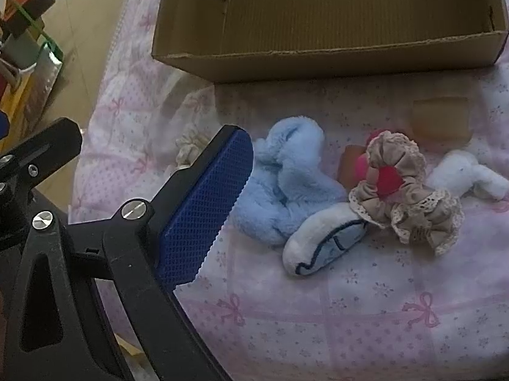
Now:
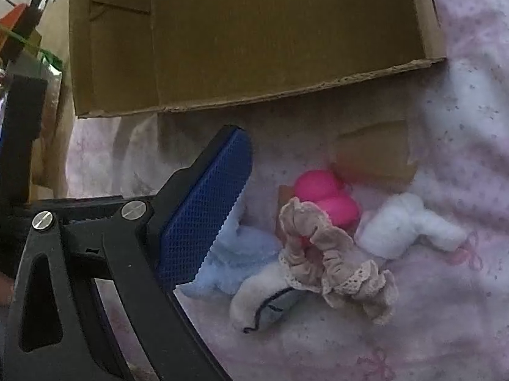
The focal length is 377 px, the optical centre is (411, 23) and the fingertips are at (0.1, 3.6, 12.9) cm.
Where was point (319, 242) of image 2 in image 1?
[403, 168]
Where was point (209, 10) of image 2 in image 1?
[290, 5]
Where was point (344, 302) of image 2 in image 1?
[411, 233]
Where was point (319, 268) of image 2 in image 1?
[388, 205]
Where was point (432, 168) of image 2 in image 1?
[484, 136]
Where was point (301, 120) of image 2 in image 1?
[371, 96]
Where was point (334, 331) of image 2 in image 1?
[385, 275]
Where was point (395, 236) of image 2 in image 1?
[459, 176]
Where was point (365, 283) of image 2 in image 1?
[441, 201]
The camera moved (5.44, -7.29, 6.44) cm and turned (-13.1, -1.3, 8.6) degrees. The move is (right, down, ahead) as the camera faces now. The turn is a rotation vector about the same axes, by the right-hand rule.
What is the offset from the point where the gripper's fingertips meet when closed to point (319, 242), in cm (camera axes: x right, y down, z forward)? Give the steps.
Match in image 1: (403, 168)
Lens distortion: too large to triangulate
Estimated depth ≈ 15.9 cm
Right of the camera ≈ -4.5 cm
Down from the camera ≈ 10.8 cm
From the fingertips = (right, down, depth) - fingertips = (-4.5, 10.8, 15.9) - (0.1, 3.6, 12.9) = (-4.6, 7.2, 3.0) cm
Between the fingers? no
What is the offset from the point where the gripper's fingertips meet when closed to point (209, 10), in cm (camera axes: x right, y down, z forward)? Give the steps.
Match in image 1: (290, 5)
Lens distortion: too large to triangulate
Estimated depth ≈ 29.3 cm
Right of the camera ≈ -17.4 cm
Down from the camera ≈ -1.1 cm
From the fingertips = (right, down, depth) - fingertips = (-17.4, -1.1, 29.3) - (0.1, 3.6, 12.9) = (-17.5, -4.7, 16.4) cm
Between the fingers? no
